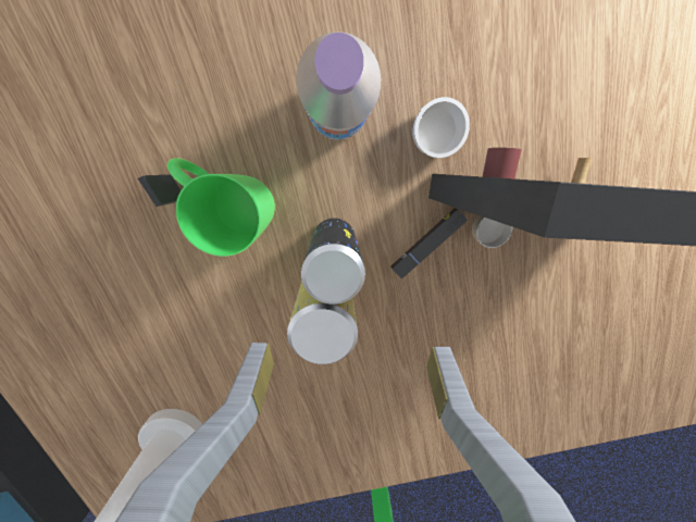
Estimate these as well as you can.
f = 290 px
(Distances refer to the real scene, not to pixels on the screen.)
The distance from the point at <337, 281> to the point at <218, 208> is 7.6 inches.
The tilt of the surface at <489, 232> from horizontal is 0 degrees.
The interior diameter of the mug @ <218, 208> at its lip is 2.9 inches.
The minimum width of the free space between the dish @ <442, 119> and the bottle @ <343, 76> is 2.0 inches.
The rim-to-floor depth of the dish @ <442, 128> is 0.8 inches.
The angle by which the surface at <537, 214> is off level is 90 degrees.
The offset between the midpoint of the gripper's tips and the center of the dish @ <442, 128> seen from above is 6.3 inches.
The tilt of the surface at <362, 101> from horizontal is 57 degrees.
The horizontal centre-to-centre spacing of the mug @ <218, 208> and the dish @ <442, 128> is 9.3 inches.
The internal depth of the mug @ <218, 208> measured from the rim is 3.1 inches.
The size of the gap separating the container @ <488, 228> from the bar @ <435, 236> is 0.5 inches.
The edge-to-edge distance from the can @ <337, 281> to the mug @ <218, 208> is 1.9 inches.
